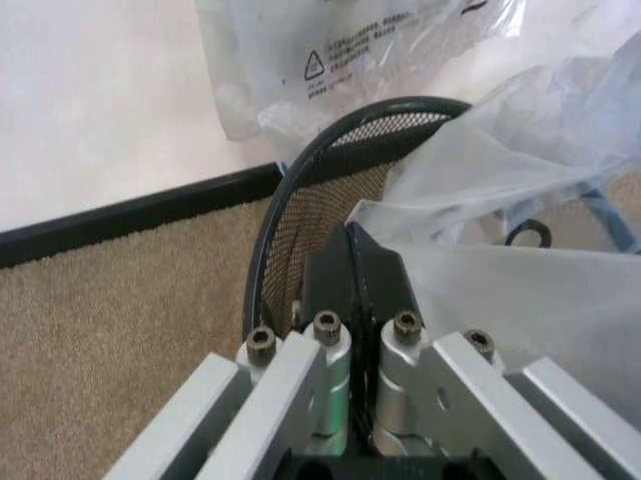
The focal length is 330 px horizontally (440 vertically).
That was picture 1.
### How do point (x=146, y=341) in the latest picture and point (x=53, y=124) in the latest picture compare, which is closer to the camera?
point (x=53, y=124) in the latest picture

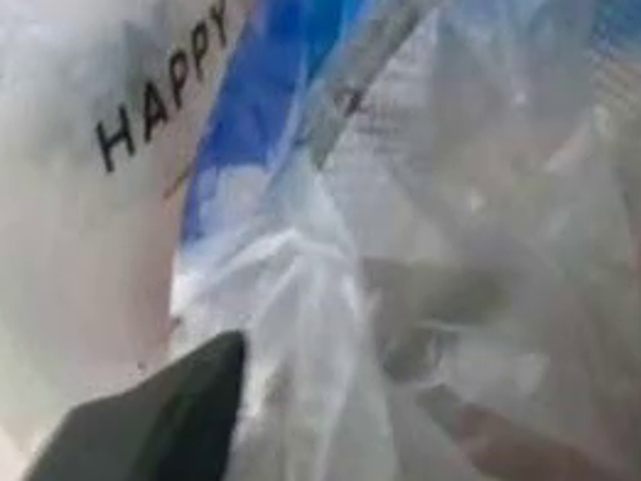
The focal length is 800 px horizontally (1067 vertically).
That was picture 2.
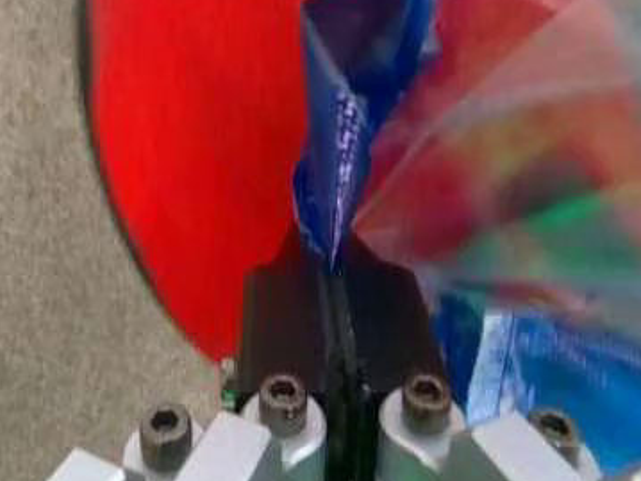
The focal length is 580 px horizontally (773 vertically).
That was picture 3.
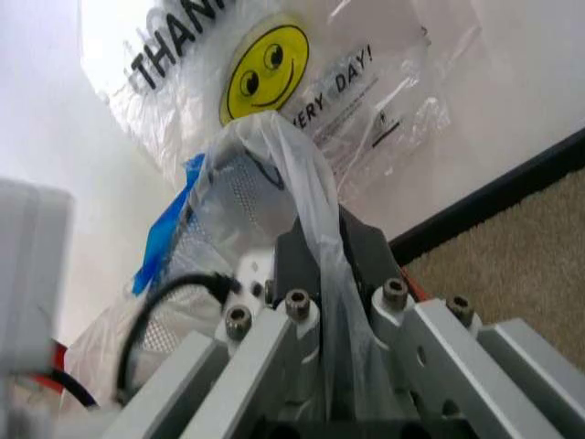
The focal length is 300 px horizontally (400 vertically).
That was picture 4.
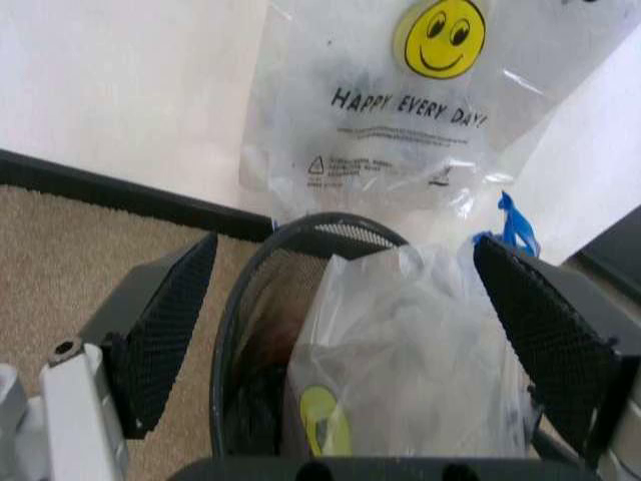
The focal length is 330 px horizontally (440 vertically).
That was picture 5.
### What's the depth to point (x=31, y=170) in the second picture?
0.293 m

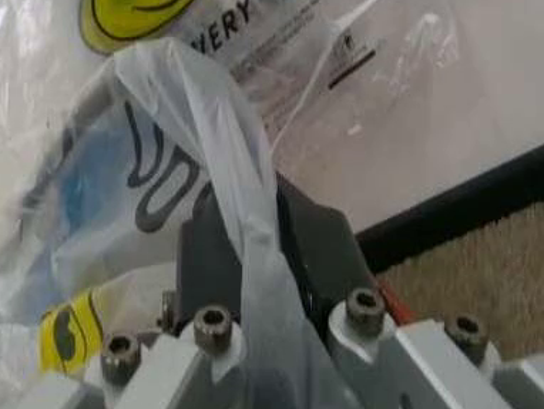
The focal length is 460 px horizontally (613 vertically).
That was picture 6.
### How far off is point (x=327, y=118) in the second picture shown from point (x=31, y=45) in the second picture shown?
0.141 m

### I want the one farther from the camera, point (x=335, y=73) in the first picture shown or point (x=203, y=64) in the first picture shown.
point (x=203, y=64) in the first picture shown

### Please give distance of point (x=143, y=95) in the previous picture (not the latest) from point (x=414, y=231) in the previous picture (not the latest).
0.446 m

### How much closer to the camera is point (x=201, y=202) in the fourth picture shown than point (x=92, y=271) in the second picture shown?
0.104 m

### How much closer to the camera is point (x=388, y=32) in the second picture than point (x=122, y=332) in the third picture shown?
0.178 m

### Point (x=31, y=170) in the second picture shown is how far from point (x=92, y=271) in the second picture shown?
0.036 m

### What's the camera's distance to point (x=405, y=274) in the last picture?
0.533 m

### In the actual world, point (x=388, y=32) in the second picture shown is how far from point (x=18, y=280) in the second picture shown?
0.175 m

